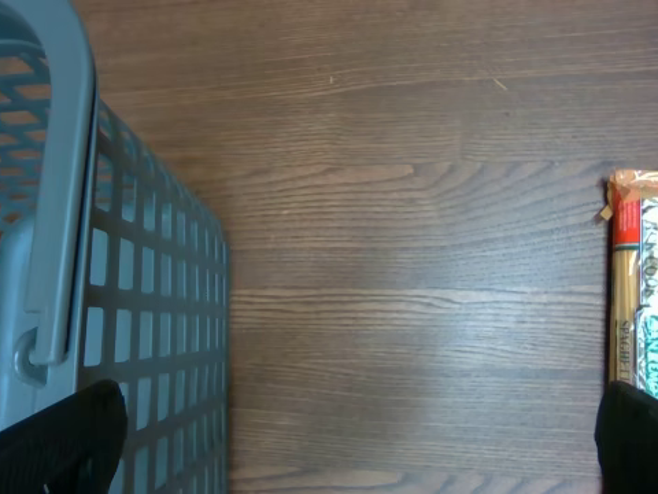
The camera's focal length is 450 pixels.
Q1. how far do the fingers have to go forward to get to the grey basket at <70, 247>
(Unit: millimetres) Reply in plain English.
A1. Depth-wise, along the approach, the grey basket at <70, 247> lies in front of the fingers by 70 mm.

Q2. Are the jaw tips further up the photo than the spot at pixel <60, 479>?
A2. Yes.

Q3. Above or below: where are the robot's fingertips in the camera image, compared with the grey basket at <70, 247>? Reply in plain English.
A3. In the camera image, the robot's fingertips are below the grey basket at <70, 247>.

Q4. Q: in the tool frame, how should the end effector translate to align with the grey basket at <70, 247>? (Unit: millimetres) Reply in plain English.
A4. To center the grey basket at <70, 247> on the tool axis, the gripper moves 100 mm left and 3 mm up.

